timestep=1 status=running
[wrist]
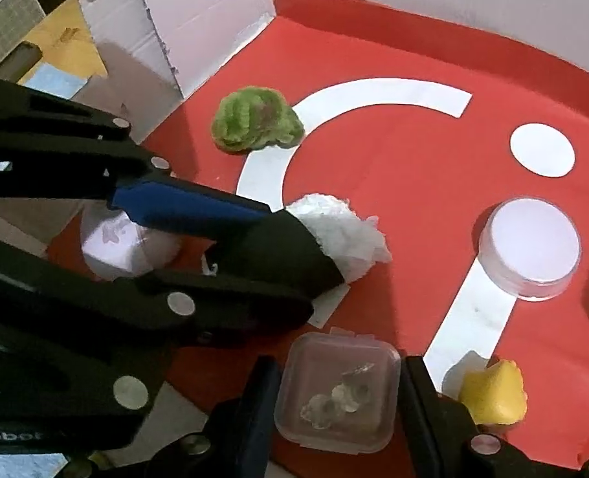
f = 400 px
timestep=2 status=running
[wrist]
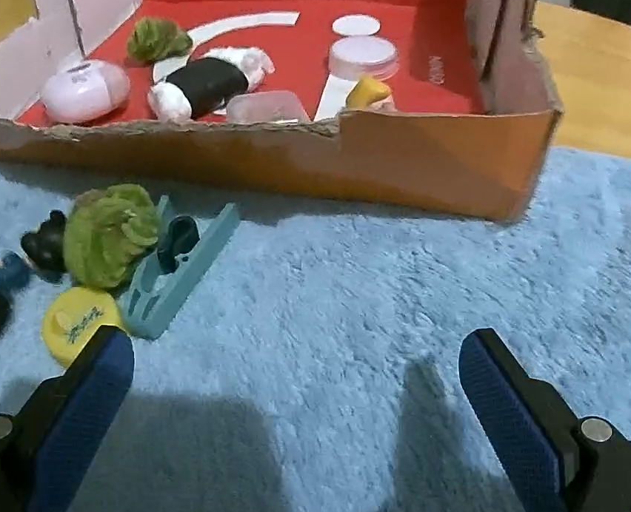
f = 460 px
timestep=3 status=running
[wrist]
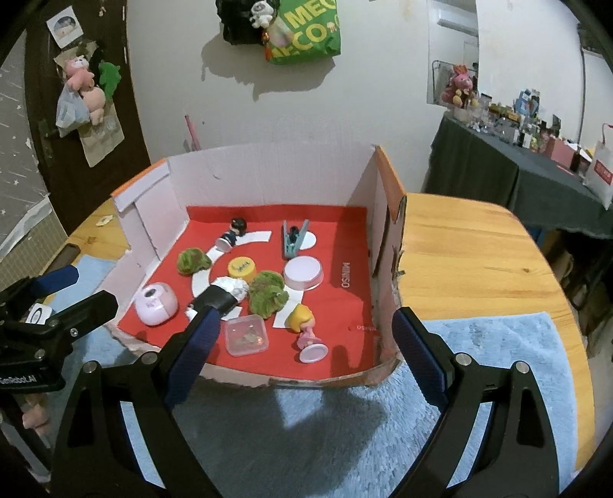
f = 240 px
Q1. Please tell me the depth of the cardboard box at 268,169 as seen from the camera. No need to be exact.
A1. ~27 cm

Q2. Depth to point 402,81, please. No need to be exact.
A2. ~86 cm

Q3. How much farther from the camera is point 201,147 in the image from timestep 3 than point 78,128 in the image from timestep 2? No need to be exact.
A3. 111 cm

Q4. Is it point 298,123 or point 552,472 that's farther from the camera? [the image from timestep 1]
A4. Point 298,123

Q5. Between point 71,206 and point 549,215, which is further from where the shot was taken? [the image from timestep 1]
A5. Point 71,206

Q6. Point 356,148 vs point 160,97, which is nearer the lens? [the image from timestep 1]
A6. Point 356,148

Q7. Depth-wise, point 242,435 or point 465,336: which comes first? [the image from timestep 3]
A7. Point 242,435

